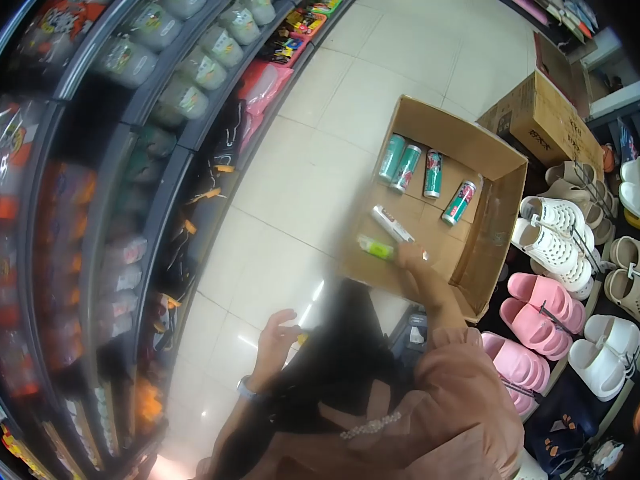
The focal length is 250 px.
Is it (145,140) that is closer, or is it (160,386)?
(145,140)

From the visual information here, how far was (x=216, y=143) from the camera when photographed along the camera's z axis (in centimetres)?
106.7

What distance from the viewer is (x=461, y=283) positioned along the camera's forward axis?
2.317 ft

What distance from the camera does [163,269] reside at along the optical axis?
112.1cm

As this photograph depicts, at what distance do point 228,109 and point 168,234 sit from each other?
0.695 metres

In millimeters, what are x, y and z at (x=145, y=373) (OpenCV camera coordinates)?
(-1111, 849, 1104)

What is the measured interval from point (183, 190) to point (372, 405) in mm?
1178

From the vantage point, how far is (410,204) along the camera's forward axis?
2.647 feet

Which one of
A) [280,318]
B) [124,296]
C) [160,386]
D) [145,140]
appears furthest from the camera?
[160,386]

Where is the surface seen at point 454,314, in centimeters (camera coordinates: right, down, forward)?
(21.0, 11.3, 33.0)

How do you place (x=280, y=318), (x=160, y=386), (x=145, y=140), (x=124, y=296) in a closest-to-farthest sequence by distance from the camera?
(x=280, y=318) < (x=145, y=140) < (x=124, y=296) < (x=160, y=386)

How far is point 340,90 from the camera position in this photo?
1278mm

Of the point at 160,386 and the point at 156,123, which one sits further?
the point at 160,386

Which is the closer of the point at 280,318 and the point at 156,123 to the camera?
the point at 280,318

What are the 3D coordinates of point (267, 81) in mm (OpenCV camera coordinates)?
(-252, -819, 1053)

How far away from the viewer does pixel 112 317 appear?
76.0 centimetres

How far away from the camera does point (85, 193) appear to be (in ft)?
1.691

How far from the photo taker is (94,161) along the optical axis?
20.20 inches

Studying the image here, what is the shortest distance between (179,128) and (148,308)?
933mm

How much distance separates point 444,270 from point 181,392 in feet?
6.294

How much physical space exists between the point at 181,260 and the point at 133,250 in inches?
16.53

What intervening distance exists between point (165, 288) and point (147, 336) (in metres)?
0.331

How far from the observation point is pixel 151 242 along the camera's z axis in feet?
2.914
